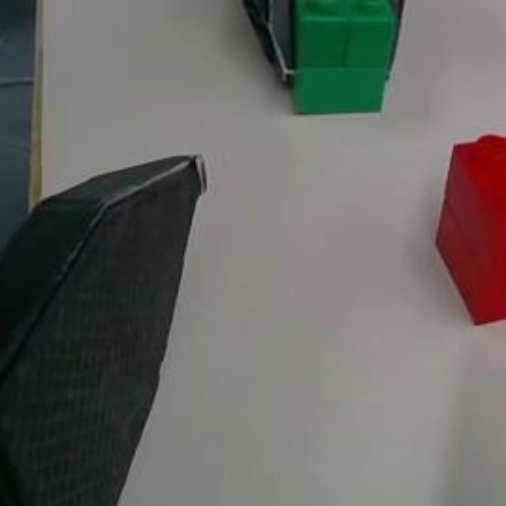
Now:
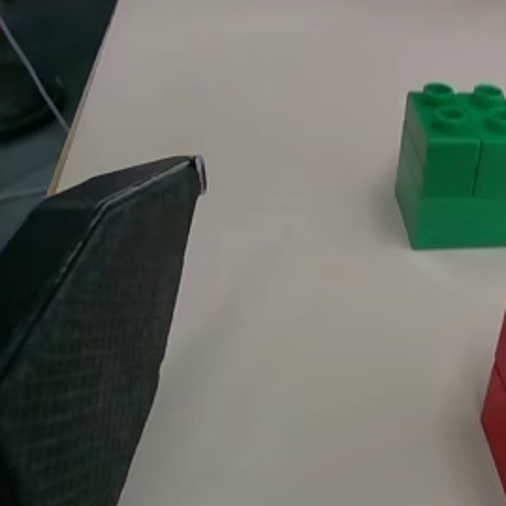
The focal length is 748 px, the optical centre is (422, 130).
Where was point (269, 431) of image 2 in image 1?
[269, 269]
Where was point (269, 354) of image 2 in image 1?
[257, 212]
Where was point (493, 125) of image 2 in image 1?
moved
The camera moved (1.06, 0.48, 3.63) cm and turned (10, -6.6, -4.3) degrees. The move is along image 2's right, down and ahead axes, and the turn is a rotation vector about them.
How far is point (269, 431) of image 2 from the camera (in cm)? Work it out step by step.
Same point in image 1: (269, 269)
Lens distortion: small
Without the rotation = (269, 269) rotated by (-10, 6.6, 4.3) degrees = (337, 397)
Shift in x = 337 - 269 = 68 px
Pixels from centre = 337 - 422 = -85 px
Depth = (focal length * move right - pixels from centre * move ahead) / shift = (748 * 1.06 - (-85) * 3.63) / 68 = (792.88 - (-308.55)) / 68 = 1101.43 / 68 = 16.2 cm
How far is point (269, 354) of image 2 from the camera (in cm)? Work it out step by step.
Same point in image 1: (257, 212)
Lens distortion: small
Without the rotation = (257, 212) rotated by (-10, 6.6, 4.3) degrees = (331, 335)
Shift in x = 331 - 269 = 62 px
Pixels from centre = 331 - 422 = -91 px
Depth = (focal length * move right - pixels from centre * move ahead) / shift = (748 * 1.06 - (-91) * 3.63) / 62 = (792.88 - (-330.33)) / 62 = 1123.21 / 62 = 18.1 cm
